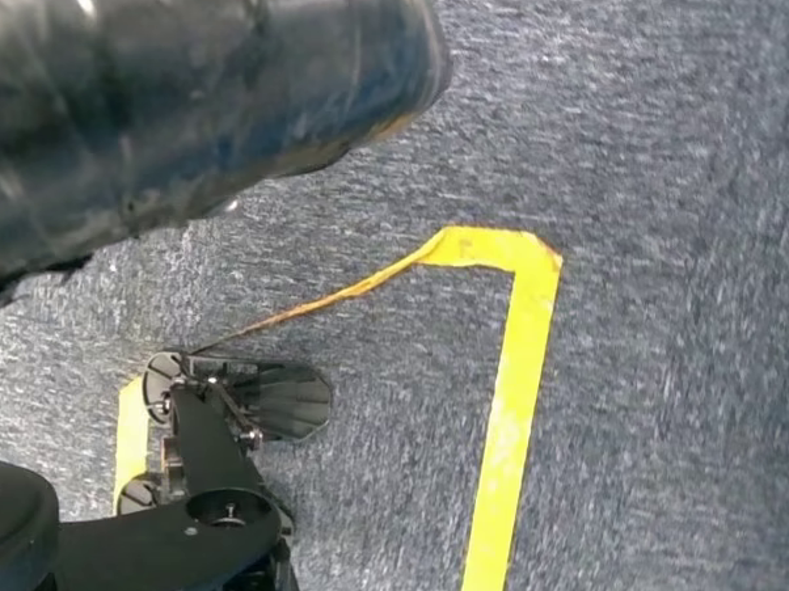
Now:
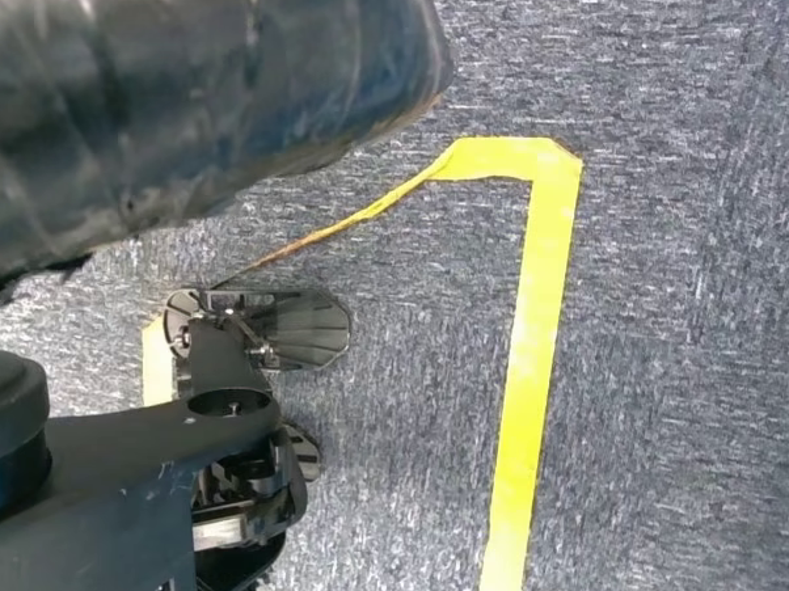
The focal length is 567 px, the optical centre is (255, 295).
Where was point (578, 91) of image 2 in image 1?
[561, 191]
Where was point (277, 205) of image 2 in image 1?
[265, 275]
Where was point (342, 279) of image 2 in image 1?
[326, 353]
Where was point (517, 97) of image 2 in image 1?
[503, 192]
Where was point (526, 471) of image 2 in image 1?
[498, 554]
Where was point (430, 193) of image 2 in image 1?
[416, 276]
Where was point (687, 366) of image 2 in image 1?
[654, 460]
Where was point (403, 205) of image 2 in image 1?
[389, 285]
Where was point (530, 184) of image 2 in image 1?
[512, 275]
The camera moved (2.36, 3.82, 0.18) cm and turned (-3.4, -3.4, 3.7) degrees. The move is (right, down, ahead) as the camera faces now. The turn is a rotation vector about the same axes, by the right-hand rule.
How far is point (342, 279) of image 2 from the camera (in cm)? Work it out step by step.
In image 1: (326, 353)
Lens distortion: small
With the camera's turn undone = (326, 353) rotated by (3.4, 3.4, -3.7) degrees = (363, 314)
Disparity in y = 314 − 279 = 35 px
Pixels from centre = 314 − 295 = 19 px
Depth = (focal length × move down − pixels from centre × move ahead) / disparity = (567 × 3.82 − 19 × 0.18) / 35 = (2165.94 − 3.42) / 35 = 2162.52 / 35 = 61.8 cm
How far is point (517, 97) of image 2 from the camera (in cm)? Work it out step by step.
In image 1: (503, 192)
Lens distortion: small
With the camera's turn undone = (503, 192) rotated by (3.4, 3.4, -3.7) degrees = (539, 136)
Disparity in y = 136 − 97 = 39 px
Pixels from centre = 136 − 295 = -159 px
Depth = (focal length × move down − pixels from centre × move ahead) / disparity = (567 × 3.82 − (-159) × 0.18) / 39 = (2165.94 − (-28.62)) / 39 = 2194.56 / 39 = 56.3 cm
